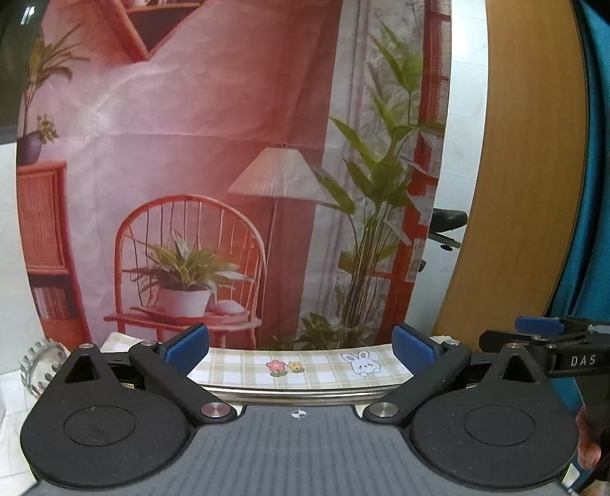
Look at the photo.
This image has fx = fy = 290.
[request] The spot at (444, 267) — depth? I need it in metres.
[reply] 1.203 metres
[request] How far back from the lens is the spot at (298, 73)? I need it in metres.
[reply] 0.581 metres
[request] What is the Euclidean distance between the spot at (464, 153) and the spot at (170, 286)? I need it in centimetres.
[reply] 129.6 centimetres
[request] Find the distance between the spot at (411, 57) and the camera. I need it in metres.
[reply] 0.617 metres
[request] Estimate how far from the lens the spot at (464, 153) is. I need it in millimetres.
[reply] 1087 millimetres
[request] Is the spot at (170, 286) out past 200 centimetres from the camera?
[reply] No
